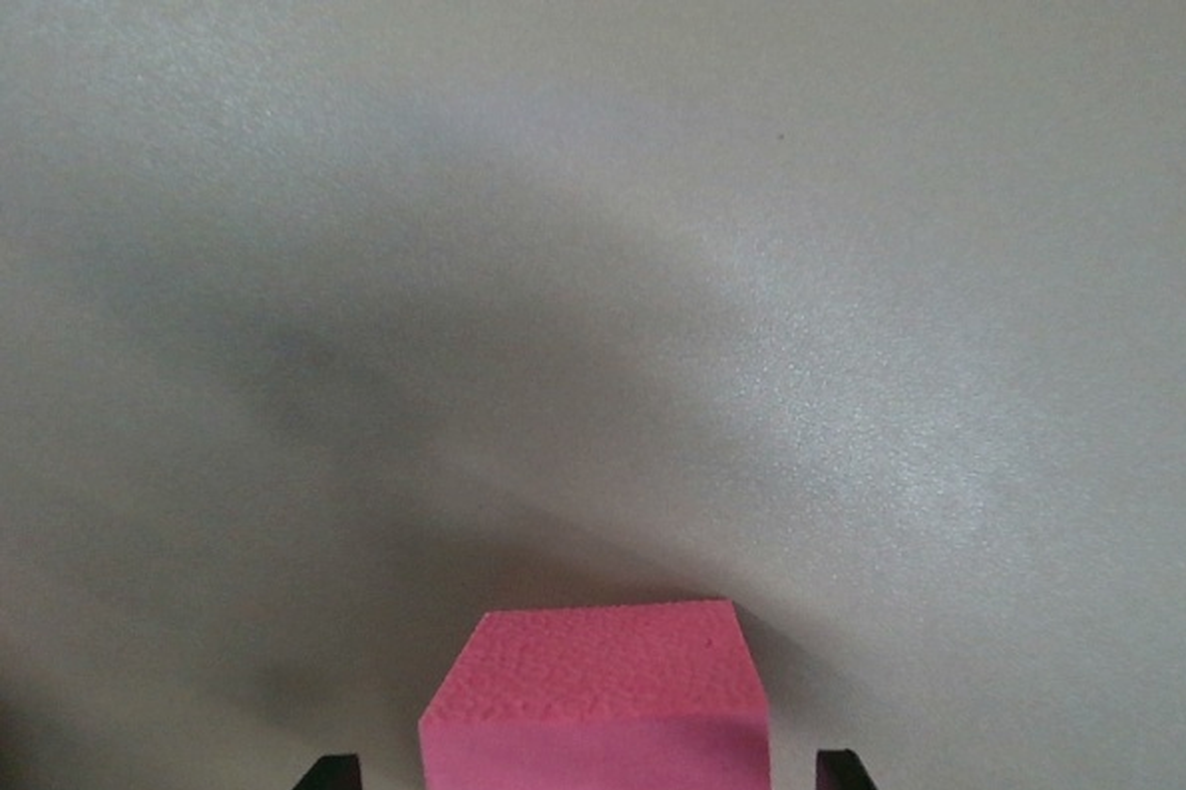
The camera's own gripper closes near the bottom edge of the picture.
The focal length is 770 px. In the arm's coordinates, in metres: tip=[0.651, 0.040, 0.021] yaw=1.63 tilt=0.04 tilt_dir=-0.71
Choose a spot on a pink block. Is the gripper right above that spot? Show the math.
Pink block: at (593, 741)
Spot straight below the gripper: (590, 761)
Offset right in the picture ≈ 0.003 m
Offset up in the picture ≈ 0.023 m
Picture right, in the arm's axes = (cos(yaw), sin(yaw)) = (cos(1.63), sin(1.63)) = (-0.059, 0.998)
Picture up, in the arm's axes = (-sin(yaw), cos(yaw)) = (-0.998, -0.059)
Move = offset right × picture right + offset up × picture up = 0.003 × (-0.059, 0.998) + 0.023 × (-0.998, -0.059) = (-0.023, 0.002) m
New position = tip + move = (0.651, 0.040) + (-0.023, 0.002) = (0.628, 0.042) m
Distance to move = √((-0.023)² + 0.002²) = 0.023 m
Lined up (within 0.02 m)? 0.023 ≥ 0.02, so no
